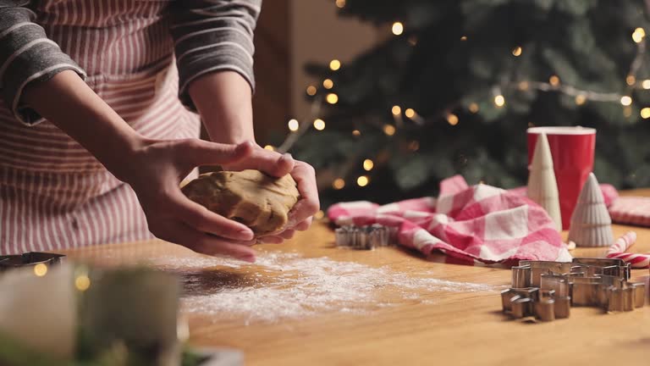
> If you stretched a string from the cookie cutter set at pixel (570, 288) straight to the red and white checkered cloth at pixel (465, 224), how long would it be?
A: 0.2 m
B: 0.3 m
B: 0.3 m
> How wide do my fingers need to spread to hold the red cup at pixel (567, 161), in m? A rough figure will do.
0.1 m
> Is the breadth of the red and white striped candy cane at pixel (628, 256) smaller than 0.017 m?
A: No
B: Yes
A: No
